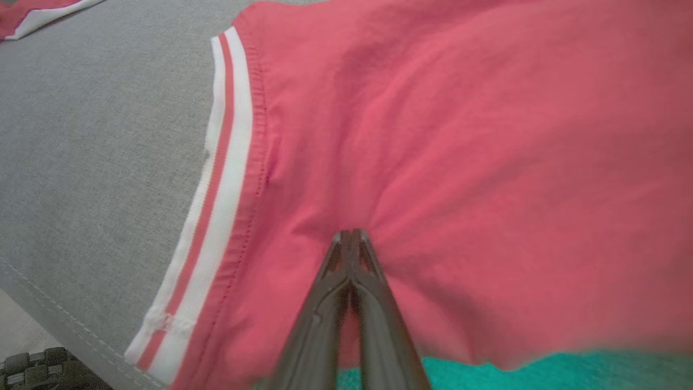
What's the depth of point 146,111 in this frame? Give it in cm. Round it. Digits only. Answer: 17
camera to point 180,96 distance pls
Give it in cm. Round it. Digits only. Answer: 17
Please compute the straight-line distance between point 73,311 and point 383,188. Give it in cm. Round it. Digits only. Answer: 16
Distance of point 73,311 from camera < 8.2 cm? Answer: no
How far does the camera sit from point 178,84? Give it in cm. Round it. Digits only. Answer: 17
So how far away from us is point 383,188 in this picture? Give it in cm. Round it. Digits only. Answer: 10
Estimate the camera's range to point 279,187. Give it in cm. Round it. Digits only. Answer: 10
